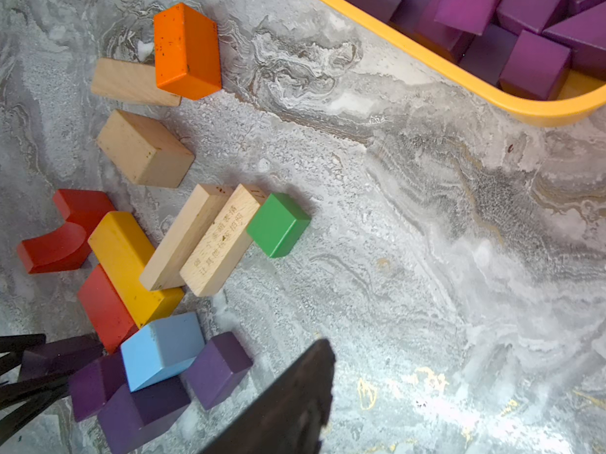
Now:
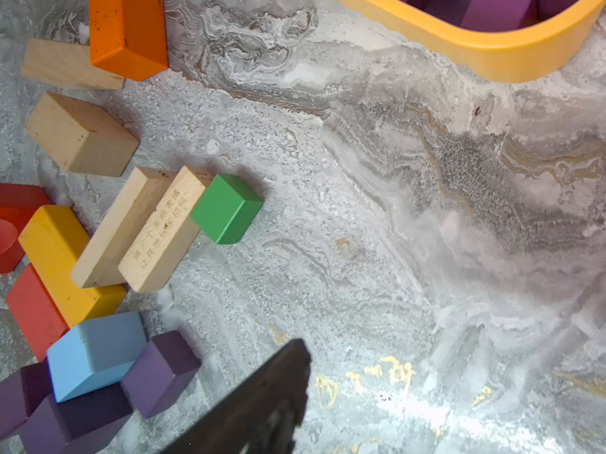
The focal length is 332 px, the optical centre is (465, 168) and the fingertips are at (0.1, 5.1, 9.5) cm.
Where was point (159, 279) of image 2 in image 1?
[216, 284]
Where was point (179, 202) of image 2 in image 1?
[235, 217]
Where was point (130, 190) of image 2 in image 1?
[194, 205]
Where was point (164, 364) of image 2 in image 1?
[222, 362]
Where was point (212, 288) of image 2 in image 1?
[263, 295]
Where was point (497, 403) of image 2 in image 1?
[522, 415]
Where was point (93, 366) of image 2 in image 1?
[163, 361]
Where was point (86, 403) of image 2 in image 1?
[153, 392]
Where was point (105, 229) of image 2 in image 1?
[171, 239]
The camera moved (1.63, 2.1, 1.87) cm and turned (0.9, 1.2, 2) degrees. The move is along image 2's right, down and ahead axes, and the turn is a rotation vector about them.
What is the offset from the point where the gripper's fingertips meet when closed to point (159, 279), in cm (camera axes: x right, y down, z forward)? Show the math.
Match in image 1: (216, 284)
Lens distortion: small
With the camera's turn undone = (216, 284) rotated by (-0.9, -1.2, -2) degrees = (208, 301)
Parallax in x = 208 - 159 = 49 px
Pixels from centre = 208 - 465 = -257 px
Depth = (focal length × move right - pixels from centre × move ahead) / parallax = (332 × 1.63 - (-257) × 1.87) / 49 = (541.16 - (-480.59)) / 49 = 1021.75 / 49 = 20.9 cm
Right of the camera ≈ -19.4 cm
Down from the camera ≈ 6.5 cm
Offset = (right, down, depth) - fingertips = (-19.4, 6.5, 20.9) - (0.1, 5.1, 9.5) = (-19.5, 1.4, 11.4) cm
Would closing now pinch that exact spot? no
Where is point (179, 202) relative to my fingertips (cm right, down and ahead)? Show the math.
Match in image 1: (235, 217)
Lens distortion: small
With the camera's turn undone = (235, 217) rotated by (-0.9, -1.2, -2) degrees = (226, 231)
Parallax in x = 226 - 179 = 47 px
Pixels from centre = 226 - 465 = -239 px
Depth = (focal length × move right - pixels from centre × move ahead) / parallax = (332 × 1.63 - (-239) × 1.87) / 47 = (541.16 - (-446.93)) / 47 = 988.09 / 47 = 21.0 cm
Right of the camera ≈ -18.2 cm
Down from the camera ≈ 2.0 cm
Offset = (right, down, depth) - fingertips = (-18.2, 2.0, 21.0) - (0.1, 5.1, 9.5) = (-18.3, -3.1, 11.5) cm
Would closing now pinch that exact spot? no
